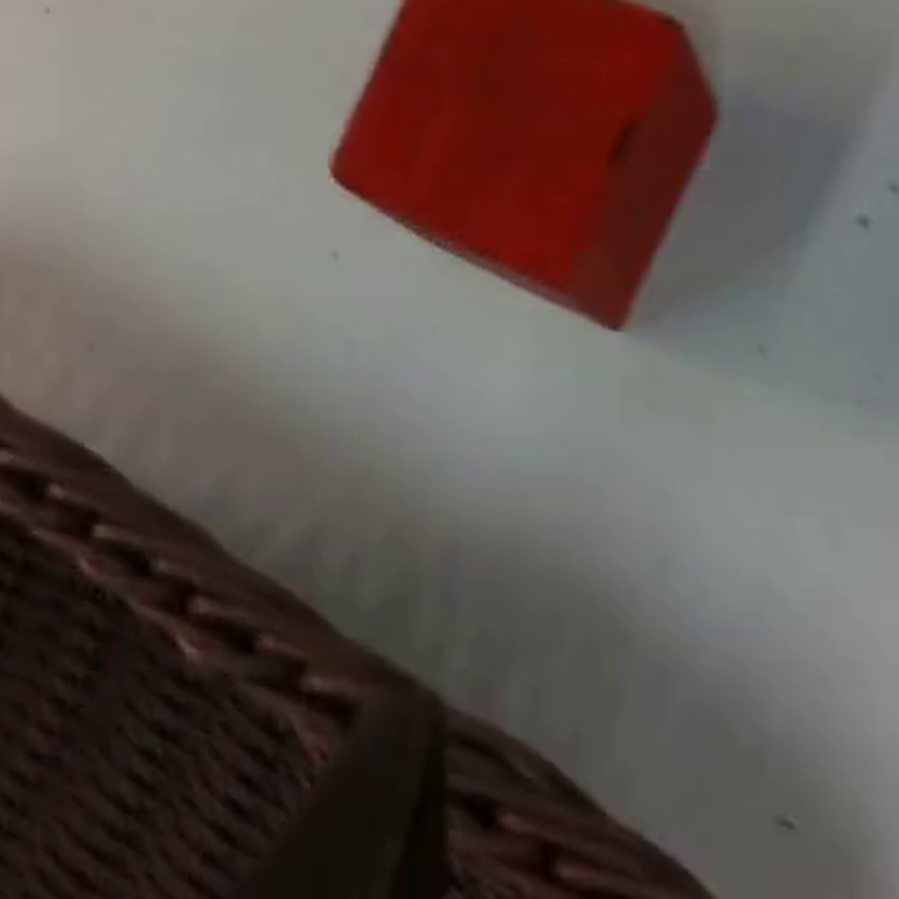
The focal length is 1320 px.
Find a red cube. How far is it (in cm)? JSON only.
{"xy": [533, 122], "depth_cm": 22.4}
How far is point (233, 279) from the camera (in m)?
0.29
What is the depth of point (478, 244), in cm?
22.5
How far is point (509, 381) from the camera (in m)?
0.27
